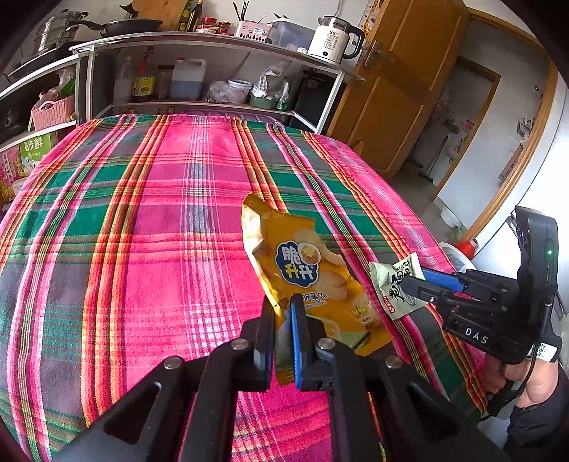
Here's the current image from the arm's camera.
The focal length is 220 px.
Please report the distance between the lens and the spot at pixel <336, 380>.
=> 57 mm
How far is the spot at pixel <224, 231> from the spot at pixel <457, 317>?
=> 192 mm
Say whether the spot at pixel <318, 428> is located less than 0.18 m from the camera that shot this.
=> yes
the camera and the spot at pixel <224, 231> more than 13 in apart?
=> no
